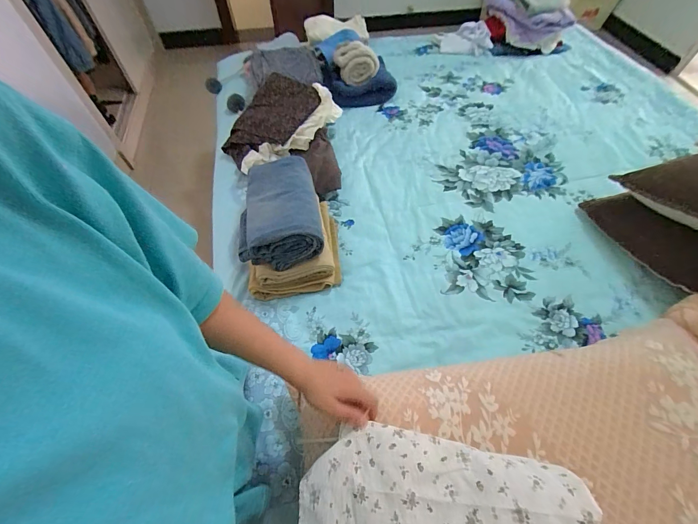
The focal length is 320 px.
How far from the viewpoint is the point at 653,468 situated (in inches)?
16.53

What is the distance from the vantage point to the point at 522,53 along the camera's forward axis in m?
1.387

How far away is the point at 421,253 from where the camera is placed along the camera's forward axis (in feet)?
2.881

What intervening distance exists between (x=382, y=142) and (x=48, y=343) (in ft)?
3.664

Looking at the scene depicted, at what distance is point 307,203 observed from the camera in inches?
29.46

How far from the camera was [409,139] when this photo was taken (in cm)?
114.3

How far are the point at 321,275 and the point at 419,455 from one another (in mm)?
466

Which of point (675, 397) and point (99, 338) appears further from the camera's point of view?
point (675, 397)

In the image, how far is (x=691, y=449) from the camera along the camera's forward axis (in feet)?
1.385

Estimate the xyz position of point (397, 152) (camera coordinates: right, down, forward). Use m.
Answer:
(0.168, -0.377, 1.099)

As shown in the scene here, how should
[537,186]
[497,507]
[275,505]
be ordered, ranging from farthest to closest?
[537,186] > [275,505] > [497,507]

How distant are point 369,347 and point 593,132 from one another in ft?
3.558

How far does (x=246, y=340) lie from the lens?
427mm

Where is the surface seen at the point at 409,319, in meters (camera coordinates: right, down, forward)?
(0.146, 0.140, 0.772)

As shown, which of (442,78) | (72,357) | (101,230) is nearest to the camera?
(72,357)

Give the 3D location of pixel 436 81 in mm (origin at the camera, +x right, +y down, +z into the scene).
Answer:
(370, -758, 1341)

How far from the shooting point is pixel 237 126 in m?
1.041

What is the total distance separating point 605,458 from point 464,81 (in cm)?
135.1

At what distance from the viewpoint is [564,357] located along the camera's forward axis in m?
0.539

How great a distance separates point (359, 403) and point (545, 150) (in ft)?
3.531

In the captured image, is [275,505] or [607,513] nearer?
[607,513]

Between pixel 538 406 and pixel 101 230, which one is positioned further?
pixel 538 406

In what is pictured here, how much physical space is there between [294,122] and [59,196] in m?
0.920
